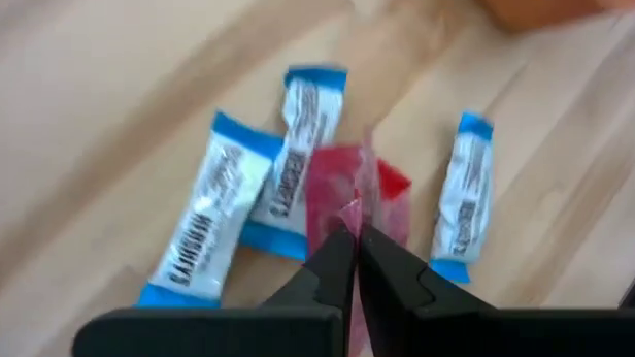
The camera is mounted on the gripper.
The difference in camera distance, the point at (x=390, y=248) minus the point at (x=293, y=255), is -72 millimeters.
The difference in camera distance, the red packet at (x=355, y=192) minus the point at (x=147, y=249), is -34 millimeters.
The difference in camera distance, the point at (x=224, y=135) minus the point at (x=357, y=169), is 26 millimeters.
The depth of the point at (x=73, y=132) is 140 millimeters.
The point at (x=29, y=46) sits 134 millimeters from the camera.
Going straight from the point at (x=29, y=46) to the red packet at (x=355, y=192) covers 141 millimeters.
